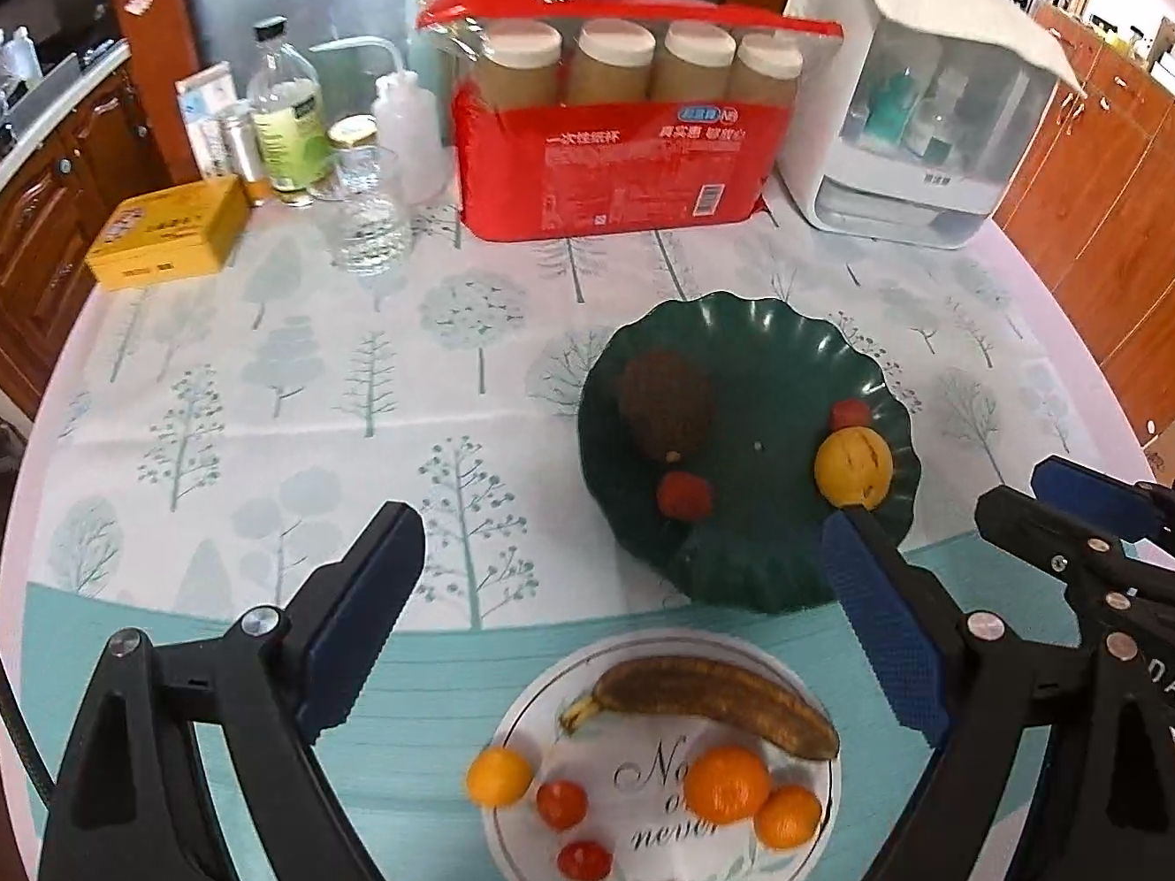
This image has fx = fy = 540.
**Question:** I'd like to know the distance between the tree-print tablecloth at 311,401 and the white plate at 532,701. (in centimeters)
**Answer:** 25.6

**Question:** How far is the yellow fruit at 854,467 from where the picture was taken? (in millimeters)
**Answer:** 308

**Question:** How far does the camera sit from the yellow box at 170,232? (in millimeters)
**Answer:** 381

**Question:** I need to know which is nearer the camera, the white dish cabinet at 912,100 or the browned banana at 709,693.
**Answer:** browned banana

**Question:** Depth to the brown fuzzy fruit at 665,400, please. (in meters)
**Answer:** 0.320

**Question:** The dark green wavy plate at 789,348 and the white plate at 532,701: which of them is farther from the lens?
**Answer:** dark green wavy plate

